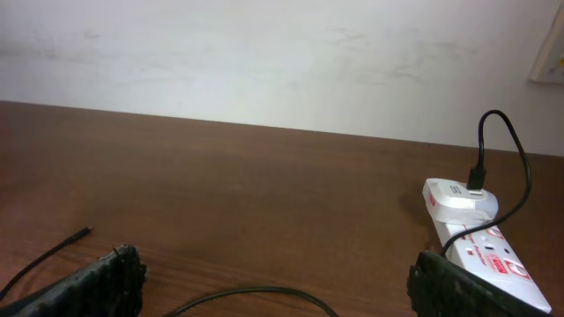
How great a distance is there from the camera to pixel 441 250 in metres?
0.34

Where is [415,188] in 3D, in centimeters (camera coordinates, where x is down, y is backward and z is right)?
(4.9, -44.9, 21.4)

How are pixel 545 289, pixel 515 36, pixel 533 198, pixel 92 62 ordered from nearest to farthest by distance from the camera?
pixel 545 289 → pixel 533 198 → pixel 515 36 → pixel 92 62

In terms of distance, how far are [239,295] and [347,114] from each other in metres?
0.44

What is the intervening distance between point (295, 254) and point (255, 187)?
145 mm

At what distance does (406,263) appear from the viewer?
0.32 meters

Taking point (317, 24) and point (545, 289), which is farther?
point (317, 24)

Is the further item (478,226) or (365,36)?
(365,36)

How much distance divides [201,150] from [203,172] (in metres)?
0.08

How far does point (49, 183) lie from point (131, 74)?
0.32 meters

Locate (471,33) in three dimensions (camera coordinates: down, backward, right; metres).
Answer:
(-0.216, -0.490, 0.332)

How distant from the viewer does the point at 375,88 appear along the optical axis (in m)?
0.57

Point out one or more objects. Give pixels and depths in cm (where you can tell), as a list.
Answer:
- cable [248, 290]
- pale wall [282, 53]: 56.7 cm

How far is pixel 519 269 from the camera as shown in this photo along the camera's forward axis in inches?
10.88

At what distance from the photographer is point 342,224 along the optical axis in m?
0.37

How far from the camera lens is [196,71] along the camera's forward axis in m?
0.62

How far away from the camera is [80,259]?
1.009ft

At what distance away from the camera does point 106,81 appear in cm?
66.7
